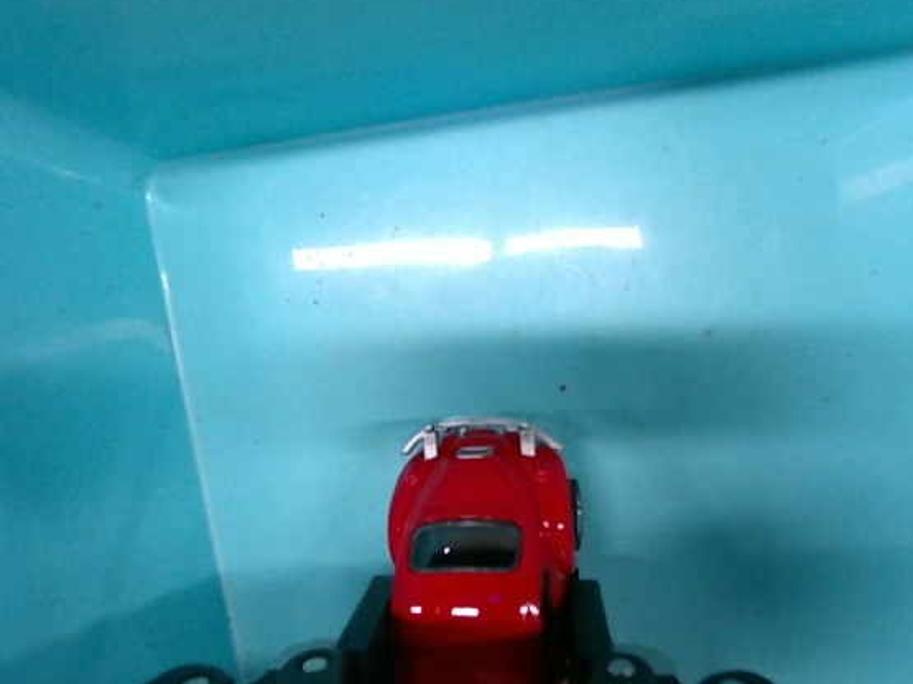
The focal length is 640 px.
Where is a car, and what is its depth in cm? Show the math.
Pixel: (481, 581)
Opposite edges: (390, 599), (568, 599)
Size in the image = 568 - 390 = 178 px
Actual size ≈ 3.8 cm
Depth = focal length * actual size / size in the image = 640 * 3.8 / 178 = 13.7 cm
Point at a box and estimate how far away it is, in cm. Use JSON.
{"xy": [790, 402], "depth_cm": 16.9}
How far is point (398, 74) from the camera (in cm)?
13.8
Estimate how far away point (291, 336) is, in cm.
17.2
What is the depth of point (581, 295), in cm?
16.8
